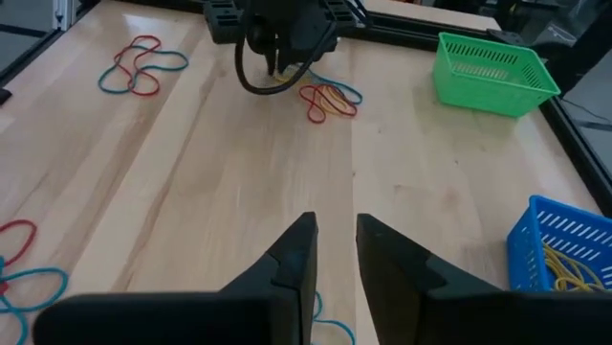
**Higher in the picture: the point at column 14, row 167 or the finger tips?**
The point at column 14, row 167

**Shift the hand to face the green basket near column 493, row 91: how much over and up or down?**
9.6 in to the right, 0.5 in up

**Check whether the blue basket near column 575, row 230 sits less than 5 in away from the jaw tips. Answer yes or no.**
No

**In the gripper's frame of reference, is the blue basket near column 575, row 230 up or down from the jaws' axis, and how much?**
3.9 in down

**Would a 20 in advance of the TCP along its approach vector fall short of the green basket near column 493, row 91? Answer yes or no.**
No

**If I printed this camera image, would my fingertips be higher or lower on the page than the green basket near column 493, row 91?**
Lower

